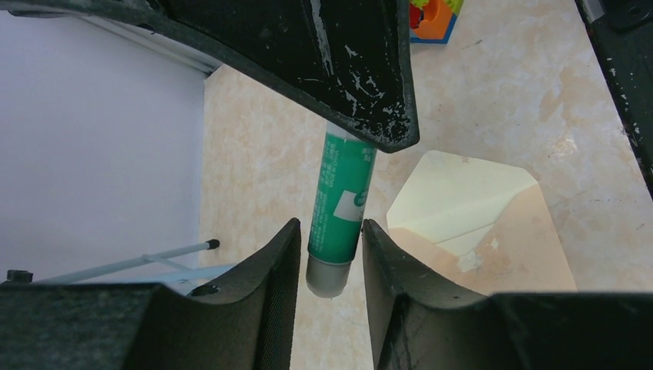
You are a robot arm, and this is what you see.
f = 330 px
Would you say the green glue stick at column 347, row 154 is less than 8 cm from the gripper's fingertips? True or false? True
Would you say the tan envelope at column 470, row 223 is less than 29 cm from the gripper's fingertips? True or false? True
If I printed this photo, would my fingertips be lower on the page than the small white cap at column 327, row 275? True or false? False
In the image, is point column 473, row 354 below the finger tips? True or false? True
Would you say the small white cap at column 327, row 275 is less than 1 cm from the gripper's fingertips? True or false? False
